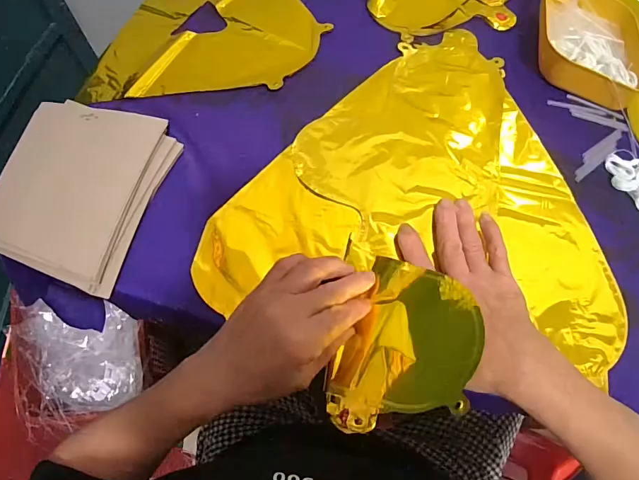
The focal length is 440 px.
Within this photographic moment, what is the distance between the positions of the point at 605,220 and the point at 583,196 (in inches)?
1.36

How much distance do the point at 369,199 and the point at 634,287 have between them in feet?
0.918

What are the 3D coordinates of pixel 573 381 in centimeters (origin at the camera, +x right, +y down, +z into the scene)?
(18.8, 10.4, 27.1)

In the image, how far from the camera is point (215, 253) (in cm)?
37.6

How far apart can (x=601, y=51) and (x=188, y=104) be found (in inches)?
19.36

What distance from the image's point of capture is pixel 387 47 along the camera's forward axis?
457mm

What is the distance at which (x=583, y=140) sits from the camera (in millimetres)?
407

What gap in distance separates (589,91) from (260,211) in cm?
38.4

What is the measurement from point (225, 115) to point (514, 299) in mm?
331

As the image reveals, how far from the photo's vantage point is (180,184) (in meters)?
0.404

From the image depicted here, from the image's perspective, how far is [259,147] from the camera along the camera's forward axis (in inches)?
16.36

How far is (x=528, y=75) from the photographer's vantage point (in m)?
0.440

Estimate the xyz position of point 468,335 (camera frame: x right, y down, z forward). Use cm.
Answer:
(10.9, 7.0, 30.0)

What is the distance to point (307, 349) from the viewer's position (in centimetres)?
29.1

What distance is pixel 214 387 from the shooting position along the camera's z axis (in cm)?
28.9

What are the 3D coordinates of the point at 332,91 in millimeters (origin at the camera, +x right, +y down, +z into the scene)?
(11, -156, 438)

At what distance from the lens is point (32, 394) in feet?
2.573

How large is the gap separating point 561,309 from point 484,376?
12.2cm
